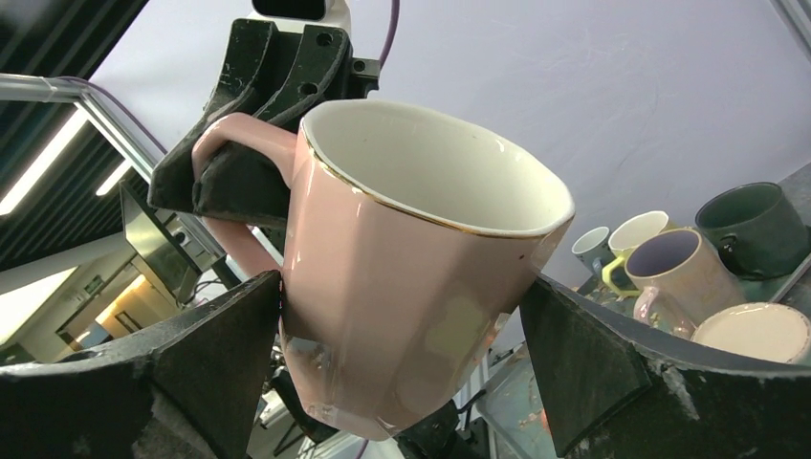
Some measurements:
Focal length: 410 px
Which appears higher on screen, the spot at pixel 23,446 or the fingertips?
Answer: the fingertips
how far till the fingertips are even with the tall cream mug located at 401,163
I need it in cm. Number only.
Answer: 3.4
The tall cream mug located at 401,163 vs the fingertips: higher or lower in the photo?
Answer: higher
